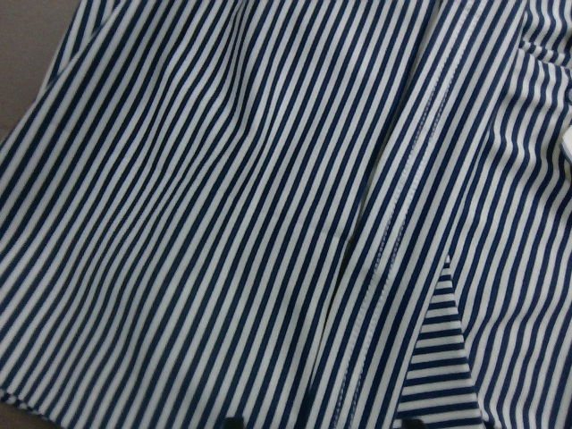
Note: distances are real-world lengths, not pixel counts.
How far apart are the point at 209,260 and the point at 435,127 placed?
12.8 centimetres

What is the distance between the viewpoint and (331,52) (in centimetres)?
21.2

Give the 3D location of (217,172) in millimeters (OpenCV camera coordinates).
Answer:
(-34, -20, 200)

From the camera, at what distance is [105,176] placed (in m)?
0.20

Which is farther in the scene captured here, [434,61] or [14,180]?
[434,61]

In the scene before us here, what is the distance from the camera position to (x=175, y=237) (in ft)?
0.63

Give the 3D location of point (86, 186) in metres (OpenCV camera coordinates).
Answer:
(-0.095, -0.013, 0.196)

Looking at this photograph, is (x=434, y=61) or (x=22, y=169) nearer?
(x=22, y=169)

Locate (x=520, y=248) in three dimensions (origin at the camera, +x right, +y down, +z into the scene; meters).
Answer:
(0.112, 0.017, 0.199)

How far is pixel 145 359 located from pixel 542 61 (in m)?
0.25

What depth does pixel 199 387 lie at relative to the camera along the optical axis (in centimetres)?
17.9

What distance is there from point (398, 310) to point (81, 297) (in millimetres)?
145

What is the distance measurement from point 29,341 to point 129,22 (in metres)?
0.16

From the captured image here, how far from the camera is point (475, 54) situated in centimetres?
21.2

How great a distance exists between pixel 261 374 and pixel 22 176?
0.462ft

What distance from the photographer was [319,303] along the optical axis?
0.19 m

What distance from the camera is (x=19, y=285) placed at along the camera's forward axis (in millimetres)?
185

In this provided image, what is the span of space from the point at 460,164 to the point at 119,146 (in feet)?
0.55

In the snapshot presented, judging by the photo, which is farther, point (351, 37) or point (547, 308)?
point (351, 37)

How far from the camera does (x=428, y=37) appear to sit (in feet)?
0.70

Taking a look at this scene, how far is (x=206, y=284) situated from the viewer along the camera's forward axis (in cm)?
18.9
